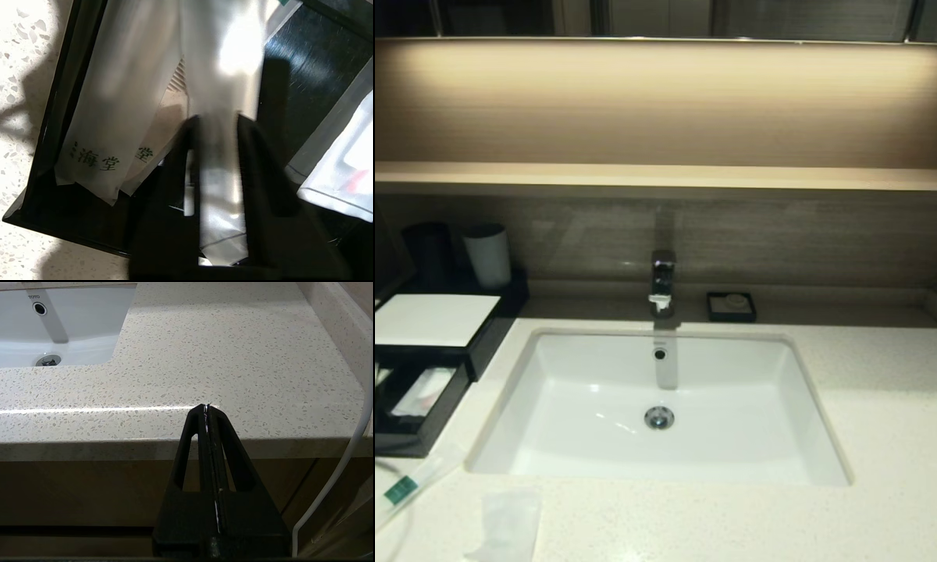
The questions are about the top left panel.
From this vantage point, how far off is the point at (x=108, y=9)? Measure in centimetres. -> 12 centimetres
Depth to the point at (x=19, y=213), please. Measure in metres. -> 0.14 metres
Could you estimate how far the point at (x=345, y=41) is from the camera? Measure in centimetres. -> 14 centimetres
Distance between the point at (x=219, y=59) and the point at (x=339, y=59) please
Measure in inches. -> 3 inches
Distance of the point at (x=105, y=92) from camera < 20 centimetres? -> Yep
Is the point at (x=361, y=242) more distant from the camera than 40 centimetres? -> Nope
